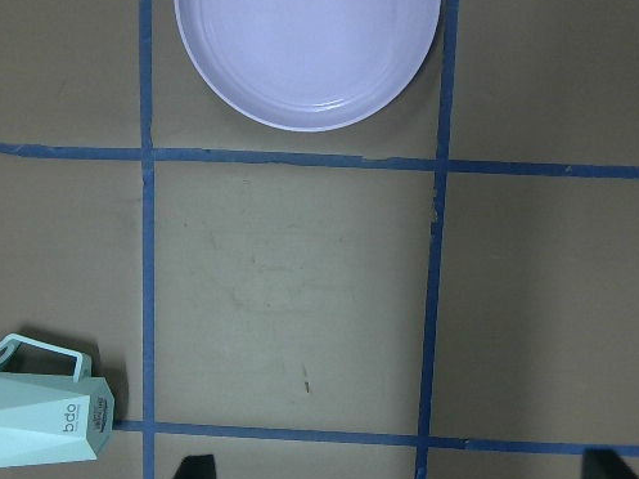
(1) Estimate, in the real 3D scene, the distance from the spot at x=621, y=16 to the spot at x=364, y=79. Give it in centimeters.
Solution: 20.3 centimeters
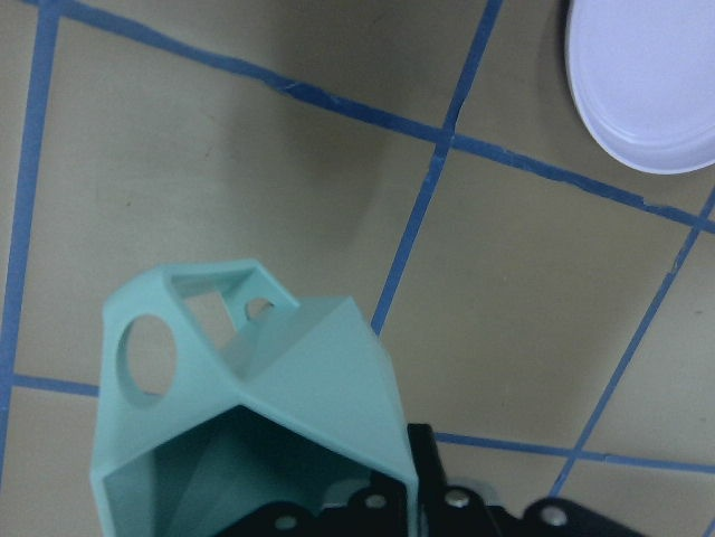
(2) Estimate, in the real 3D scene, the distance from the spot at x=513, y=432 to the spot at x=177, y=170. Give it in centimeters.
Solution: 33.3 centimeters
